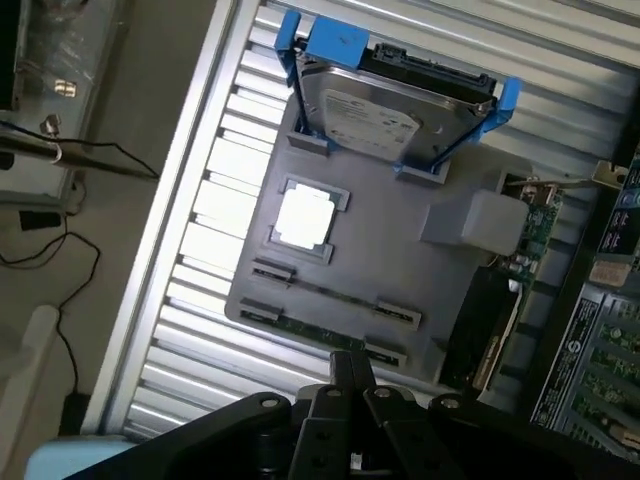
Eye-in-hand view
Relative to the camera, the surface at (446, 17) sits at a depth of 13.4 in.
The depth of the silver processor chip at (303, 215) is 12.9 in.
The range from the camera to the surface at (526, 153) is 13.4 in.
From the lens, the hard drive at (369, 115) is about 9.3 in away.
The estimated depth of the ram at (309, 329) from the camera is 13.0 in.
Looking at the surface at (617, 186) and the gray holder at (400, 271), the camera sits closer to the surface at (617, 186).
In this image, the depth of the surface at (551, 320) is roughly 12.9 in.
